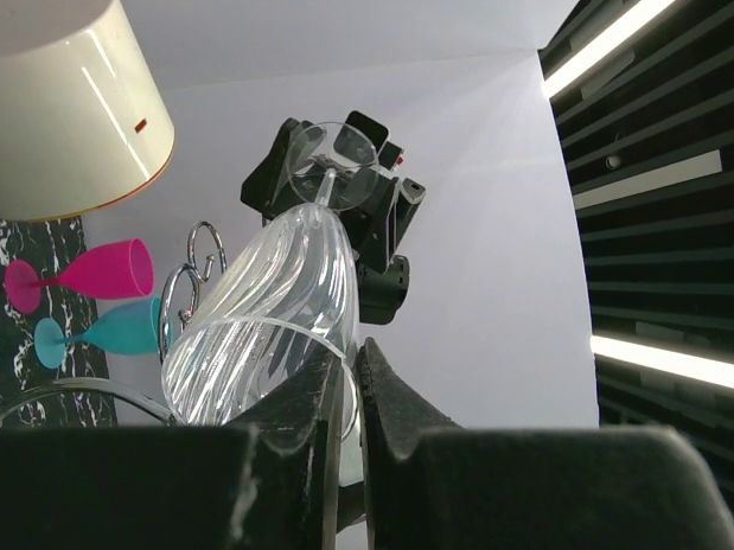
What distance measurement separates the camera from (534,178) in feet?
3.122

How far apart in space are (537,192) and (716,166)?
1558mm

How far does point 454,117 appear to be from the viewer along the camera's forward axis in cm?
94.9

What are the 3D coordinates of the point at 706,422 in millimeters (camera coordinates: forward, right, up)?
(2307, 1680, -731)

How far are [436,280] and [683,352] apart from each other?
2.057 meters

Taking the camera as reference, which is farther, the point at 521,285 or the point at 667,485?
the point at 521,285

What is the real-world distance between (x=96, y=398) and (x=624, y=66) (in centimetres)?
297.3

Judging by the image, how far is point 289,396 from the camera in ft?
0.298

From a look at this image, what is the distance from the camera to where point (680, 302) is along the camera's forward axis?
2.354 metres

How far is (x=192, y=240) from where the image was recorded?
2.930 ft

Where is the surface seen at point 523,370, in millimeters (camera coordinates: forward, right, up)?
(956, 321, -196)

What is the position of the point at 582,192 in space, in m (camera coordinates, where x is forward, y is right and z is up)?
(2.831, 1.305, 0.498)

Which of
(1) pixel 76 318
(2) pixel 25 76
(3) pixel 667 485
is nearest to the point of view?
(3) pixel 667 485

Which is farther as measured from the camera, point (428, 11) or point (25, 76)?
point (428, 11)

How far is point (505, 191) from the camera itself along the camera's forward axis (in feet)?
3.100

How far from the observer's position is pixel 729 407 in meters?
2.177

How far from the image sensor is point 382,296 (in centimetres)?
45.3

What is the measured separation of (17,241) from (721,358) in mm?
2619

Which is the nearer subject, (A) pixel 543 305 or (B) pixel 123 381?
(B) pixel 123 381

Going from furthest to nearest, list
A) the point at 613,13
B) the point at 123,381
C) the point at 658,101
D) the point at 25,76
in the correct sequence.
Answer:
the point at 613,13 → the point at 658,101 → the point at 123,381 → the point at 25,76

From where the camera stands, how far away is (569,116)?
3055 mm

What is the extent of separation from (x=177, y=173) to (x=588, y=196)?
8.389 ft

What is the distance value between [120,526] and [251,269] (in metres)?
0.135
